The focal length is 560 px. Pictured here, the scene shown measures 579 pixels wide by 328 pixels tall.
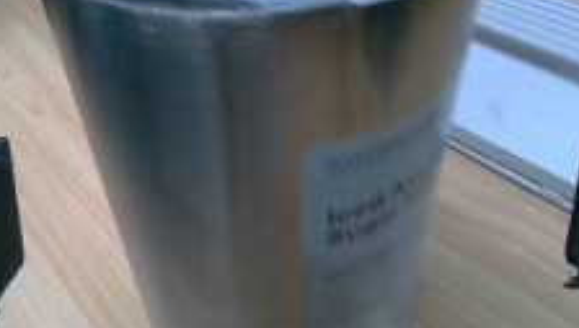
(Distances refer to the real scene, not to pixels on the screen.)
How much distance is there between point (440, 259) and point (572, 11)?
0.218 m

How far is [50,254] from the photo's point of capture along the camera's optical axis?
0.245 m

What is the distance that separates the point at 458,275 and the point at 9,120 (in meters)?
0.252

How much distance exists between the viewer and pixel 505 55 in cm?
33.4

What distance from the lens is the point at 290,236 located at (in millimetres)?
118

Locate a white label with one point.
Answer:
(373, 238)

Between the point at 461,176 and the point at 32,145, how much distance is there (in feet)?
0.730

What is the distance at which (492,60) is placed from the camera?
1.085ft

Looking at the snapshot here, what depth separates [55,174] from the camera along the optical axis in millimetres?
280

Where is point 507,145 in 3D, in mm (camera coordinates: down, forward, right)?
(-9, 281, 105)

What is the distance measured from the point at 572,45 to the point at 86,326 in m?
0.305

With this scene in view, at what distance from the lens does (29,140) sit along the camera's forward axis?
0.299m

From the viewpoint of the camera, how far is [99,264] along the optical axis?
241 millimetres

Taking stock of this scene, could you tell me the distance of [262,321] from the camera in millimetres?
137

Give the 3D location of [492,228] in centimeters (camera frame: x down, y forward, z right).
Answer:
(2.7, 25.6, 8.8)
